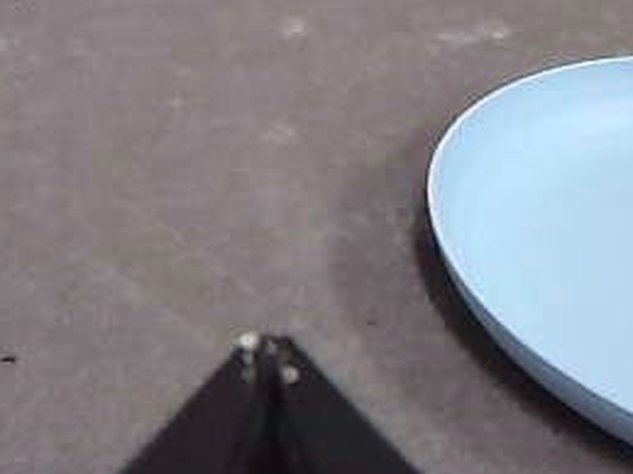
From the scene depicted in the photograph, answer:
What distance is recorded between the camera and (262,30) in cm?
46.8

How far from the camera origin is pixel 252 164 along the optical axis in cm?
38.4

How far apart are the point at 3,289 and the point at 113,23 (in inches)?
7.11

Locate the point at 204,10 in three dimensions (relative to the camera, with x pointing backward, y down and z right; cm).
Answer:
(-48.1, -10.0, -5.0)

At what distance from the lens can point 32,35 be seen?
0.455 m

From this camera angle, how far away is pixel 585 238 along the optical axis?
34.9cm

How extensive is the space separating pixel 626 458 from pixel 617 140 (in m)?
0.139

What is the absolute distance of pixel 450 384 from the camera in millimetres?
301

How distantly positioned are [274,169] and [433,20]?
0.139m

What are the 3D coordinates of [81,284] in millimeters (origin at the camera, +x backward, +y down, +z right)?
(-326, 14, -69)

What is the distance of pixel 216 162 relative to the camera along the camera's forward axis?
0.382 meters

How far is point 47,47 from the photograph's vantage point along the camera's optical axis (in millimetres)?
447

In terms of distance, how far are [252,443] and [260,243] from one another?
239 mm

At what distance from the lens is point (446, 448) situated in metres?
0.284

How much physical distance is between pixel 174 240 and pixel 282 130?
7.6 cm

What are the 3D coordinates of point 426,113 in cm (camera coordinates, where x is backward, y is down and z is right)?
(-41.8, -4.7, 4.1)

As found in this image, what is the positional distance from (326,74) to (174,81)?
0.198ft

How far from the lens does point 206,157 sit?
1.263ft
